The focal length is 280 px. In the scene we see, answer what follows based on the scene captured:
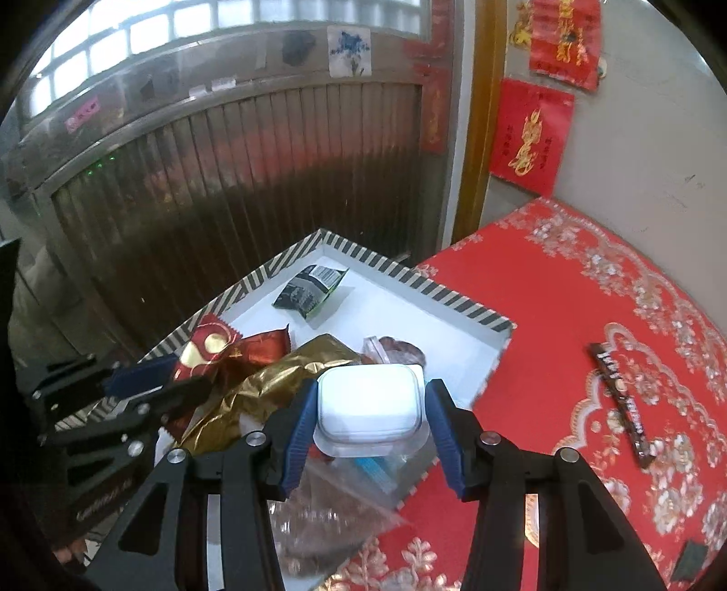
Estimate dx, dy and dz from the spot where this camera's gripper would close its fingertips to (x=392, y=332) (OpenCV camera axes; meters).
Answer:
(0.019, -0.020, 0.118)

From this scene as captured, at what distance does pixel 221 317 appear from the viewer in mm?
244

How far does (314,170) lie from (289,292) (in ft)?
0.802

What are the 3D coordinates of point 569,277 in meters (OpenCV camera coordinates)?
(0.270, -0.048, 0.308)

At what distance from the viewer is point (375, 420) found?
103 mm

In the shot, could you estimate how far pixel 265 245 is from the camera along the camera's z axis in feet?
1.340

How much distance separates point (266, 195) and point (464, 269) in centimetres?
28.9

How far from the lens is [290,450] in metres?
0.071

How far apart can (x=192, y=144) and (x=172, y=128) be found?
36 millimetres

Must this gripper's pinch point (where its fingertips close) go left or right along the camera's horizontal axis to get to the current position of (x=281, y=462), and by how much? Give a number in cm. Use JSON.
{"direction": "left", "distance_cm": 2.6}

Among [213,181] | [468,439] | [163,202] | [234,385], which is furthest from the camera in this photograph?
[213,181]

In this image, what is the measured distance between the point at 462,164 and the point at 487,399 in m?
0.557

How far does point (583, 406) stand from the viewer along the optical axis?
0.625 feet

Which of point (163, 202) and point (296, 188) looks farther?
point (296, 188)

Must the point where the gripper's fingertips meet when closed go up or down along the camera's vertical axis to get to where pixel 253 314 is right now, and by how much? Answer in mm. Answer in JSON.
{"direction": "up", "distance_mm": 35}

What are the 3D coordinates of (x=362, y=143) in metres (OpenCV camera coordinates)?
(-0.014, -0.282, 0.406)

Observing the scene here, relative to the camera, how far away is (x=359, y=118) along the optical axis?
0.370 m

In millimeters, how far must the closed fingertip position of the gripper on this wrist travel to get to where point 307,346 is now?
80

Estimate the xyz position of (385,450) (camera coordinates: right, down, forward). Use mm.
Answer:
(6, 59, 110)

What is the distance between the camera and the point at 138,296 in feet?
0.961

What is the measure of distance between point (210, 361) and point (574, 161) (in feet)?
2.281

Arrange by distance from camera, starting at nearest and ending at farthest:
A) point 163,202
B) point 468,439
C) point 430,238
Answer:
point 468,439 < point 163,202 < point 430,238

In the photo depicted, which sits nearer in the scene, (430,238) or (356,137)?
(356,137)

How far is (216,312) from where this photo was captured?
236mm

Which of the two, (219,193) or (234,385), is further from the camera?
(219,193)

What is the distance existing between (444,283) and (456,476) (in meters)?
0.247

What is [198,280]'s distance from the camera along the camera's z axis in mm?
356
